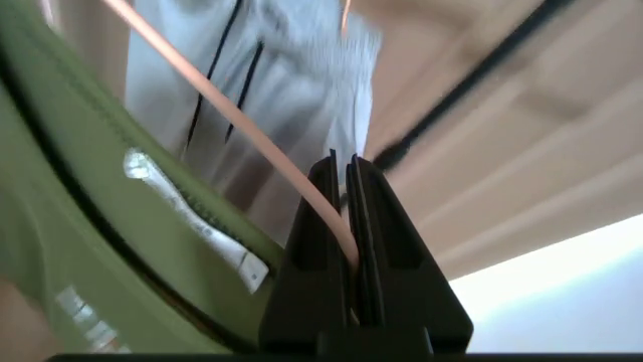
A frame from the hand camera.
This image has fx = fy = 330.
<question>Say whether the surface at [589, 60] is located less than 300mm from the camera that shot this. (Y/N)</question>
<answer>N</answer>
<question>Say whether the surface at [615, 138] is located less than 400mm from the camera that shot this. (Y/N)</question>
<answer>N</answer>
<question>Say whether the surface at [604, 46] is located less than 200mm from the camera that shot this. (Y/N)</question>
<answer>N</answer>
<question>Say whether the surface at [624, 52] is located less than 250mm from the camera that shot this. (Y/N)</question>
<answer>N</answer>
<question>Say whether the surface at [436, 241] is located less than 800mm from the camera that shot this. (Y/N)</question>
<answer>N</answer>
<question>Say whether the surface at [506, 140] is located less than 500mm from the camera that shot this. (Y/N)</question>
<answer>N</answer>
